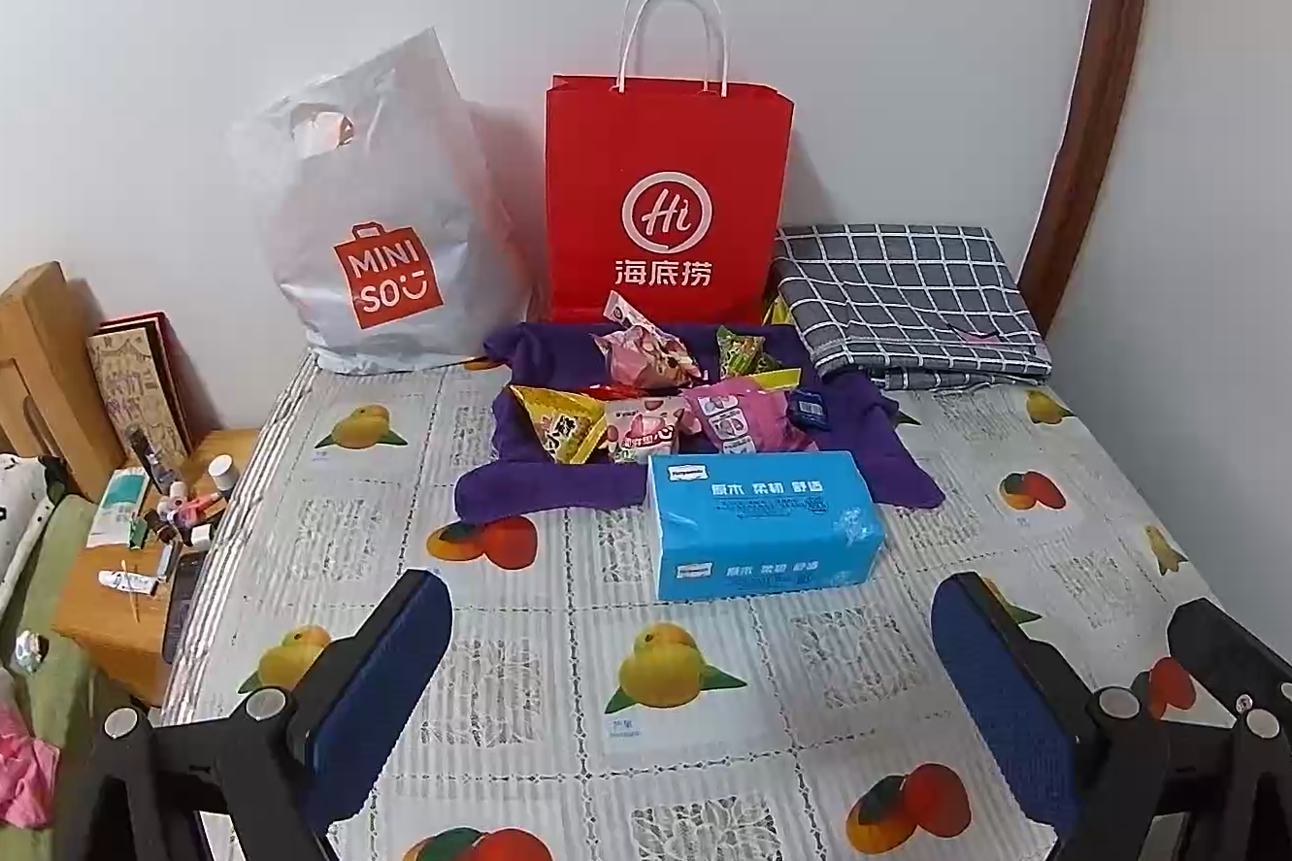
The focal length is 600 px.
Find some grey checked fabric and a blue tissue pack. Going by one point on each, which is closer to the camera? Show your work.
Grey checked fabric: pixel (906, 301), depth ≈ 67.0 cm
Blue tissue pack: pixel (761, 524), depth ≈ 38.1 cm
Comparison: 38.1 < 67.0
Answer: blue tissue pack
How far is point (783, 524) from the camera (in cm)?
38.3
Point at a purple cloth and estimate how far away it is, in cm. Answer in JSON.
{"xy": [546, 486], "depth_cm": 43.8}
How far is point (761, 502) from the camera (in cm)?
39.5
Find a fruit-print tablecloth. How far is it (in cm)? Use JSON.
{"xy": [703, 715], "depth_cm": 32.6}
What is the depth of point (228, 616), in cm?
31.7
